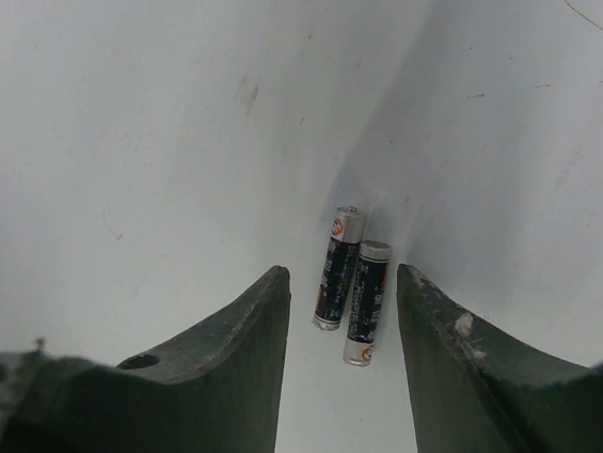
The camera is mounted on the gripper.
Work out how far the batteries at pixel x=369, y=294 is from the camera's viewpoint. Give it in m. 0.147
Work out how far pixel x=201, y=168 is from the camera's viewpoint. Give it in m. 0.180
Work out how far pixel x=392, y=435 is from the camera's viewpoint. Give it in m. 0.157
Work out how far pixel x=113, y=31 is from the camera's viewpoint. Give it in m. 0.193
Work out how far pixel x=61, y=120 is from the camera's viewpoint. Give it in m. 0.217
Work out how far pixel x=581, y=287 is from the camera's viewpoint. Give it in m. 0.120
